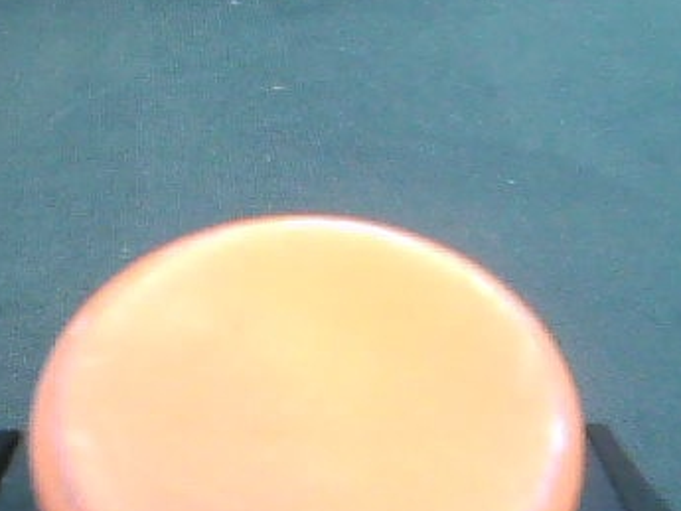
Input: Is pixel (433, 472) nearer to the camera than pixel (614, 273), or the other way round?
Output: Pixel (433, 472)
Input: Does the orange cylinder near (308, 415) lie beyond 5.6 centimetres of the camera? Yes or no?
Output: Yes
Input: Let me check the distance from pixel (149, 464) to the orange cylinder near (308, 415). (in cm)
Output: About 1.4 centimetres
Input: I'm trying to figure out how much farther back pixel (68, 223) is than pixel (243, 352). Any idea (cm)?
Output: About 46.9 centimetres
Input: More than 30 centimetres between the camera and pixel (79, 231)? Yes or no?
Output: Yes
Input: How far away does pixel (149, 464) sit from the point where this was shot (cm)?
Output: About 8.0 centimetres
Input: Camera distance of pixel (75, 393) (cm)?
Output: About 8.5 centimetres
Input: Straight-line distance, pixel (75, 393) to pixel (68, 223) (cm)?
Output: About 49.4 centimetres
